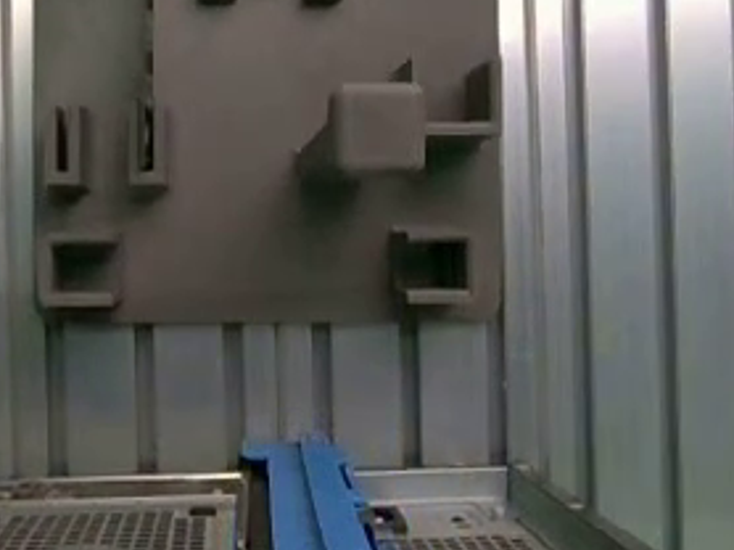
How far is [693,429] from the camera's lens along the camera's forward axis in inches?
19.51

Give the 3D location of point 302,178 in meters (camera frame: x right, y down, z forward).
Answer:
(-0.029, -0.043, 0.460)

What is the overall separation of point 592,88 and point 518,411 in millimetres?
151

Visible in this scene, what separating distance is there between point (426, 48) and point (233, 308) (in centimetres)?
14.3

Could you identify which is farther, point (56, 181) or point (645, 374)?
point (645, 374)

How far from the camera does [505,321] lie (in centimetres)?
48.3

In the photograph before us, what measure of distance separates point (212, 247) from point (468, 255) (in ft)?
0.363

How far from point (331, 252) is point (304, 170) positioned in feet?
0.127

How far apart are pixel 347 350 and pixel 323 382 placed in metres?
0.018

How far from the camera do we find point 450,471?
0.471m

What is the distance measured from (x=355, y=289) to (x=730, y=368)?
0.583 ft

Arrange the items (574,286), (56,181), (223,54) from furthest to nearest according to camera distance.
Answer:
(574,286)
(223,54)
(56,181)

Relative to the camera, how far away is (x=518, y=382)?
48.4cm

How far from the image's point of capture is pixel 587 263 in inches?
19.22

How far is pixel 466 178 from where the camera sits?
0.472m

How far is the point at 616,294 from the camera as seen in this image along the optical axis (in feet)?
1.608

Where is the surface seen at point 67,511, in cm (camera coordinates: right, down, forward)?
(-11.5, 9.1, 39.4)

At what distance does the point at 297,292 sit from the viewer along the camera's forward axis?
463 millimetres

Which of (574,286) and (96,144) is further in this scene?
(574,286)

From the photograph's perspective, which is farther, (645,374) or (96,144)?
(645,374)

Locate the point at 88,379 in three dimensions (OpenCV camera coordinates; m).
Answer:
(-0.124, 0.046, 0.456)

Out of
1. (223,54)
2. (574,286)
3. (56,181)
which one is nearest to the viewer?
(56,181)

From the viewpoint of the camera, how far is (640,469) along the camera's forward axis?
0.492 m
